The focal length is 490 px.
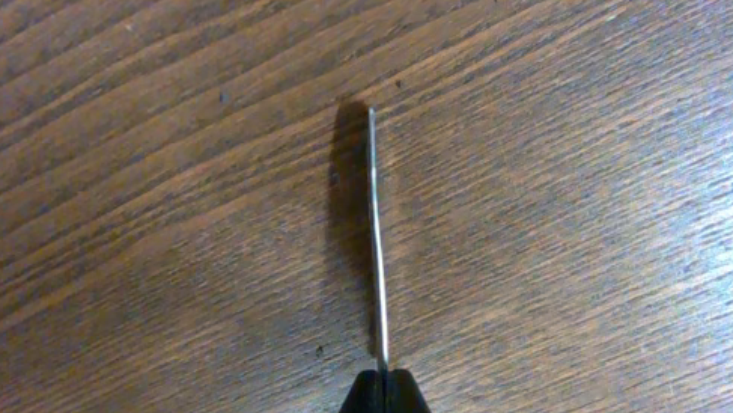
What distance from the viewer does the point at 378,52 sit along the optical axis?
0.092 meters

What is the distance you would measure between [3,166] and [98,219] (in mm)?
21

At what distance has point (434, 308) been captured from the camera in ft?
0.335

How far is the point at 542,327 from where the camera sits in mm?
101

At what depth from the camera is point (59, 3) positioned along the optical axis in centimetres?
9.5

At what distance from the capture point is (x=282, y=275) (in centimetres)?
10.3

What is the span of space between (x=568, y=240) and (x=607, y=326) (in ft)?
0.070

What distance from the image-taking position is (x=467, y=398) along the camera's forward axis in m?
0.106

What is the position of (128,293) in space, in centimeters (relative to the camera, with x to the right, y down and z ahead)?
(-5.1, 1.9, 10.6)

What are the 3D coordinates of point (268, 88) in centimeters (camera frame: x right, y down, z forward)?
(-1.8, -2.2, 9.5)

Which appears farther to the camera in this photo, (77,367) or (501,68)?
(77,367)

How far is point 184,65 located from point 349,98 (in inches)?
1.26

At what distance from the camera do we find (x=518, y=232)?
0.319 feet

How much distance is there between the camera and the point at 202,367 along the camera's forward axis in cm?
10.9

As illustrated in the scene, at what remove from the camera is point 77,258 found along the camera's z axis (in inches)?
4.15

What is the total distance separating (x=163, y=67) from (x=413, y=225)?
5.7cm

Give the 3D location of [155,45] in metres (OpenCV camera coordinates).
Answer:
(-0.040, -0.030, 0.095)

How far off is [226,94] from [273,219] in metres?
0.026

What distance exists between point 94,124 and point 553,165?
0.090m
